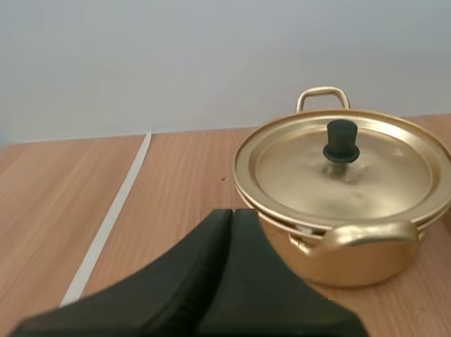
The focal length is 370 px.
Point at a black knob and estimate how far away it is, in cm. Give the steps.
Location: (341, 140)
Opposite edges: (341, 119), (341, 164)
Apparent span = 164 - 119 = 45 px
Actual span ≈ 3.5 cm
Depth = focal length × actual span / apparent span = 370 × 3.5 / 45 = 28.8 cm
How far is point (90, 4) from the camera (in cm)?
41.6
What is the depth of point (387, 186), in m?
0.255
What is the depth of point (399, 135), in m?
0.322
